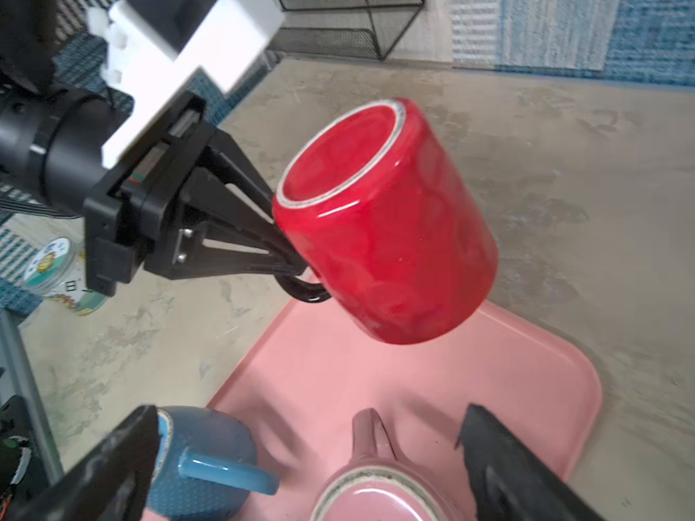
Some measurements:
Considering only the image's vertical axis, the way the red mug lies from the pink tray at pixel (318, 370) is up.
the pink tray at pixel (318, 370) is the destination; in depth from the camera, the red mug goes farther
Increasing the gripper's distance from the red mug requires a lateral move to the left.
Relative to the pink tray at pixel (318, 370), the gripper is on the left.
